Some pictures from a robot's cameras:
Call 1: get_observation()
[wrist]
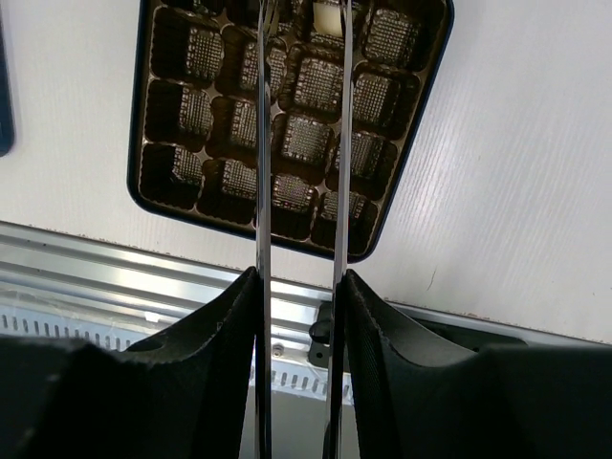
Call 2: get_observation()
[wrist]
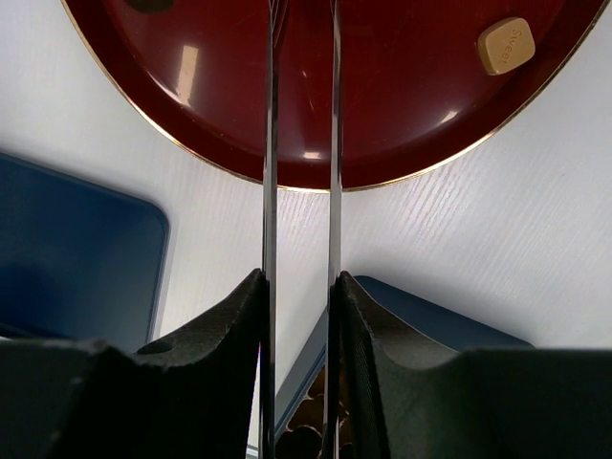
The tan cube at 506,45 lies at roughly 20 cm from the camera.
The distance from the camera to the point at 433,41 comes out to 22 cm.
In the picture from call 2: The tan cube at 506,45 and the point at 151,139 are 23 cm apart.
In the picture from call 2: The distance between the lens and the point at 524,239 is 27 cm.
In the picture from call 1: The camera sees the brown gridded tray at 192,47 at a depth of 27 cm.
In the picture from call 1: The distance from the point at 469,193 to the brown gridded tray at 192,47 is 24 cm.
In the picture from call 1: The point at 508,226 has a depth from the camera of 31 cm.
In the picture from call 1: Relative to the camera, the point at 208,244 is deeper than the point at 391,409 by 27 cm.
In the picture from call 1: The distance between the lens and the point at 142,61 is 23 cm.
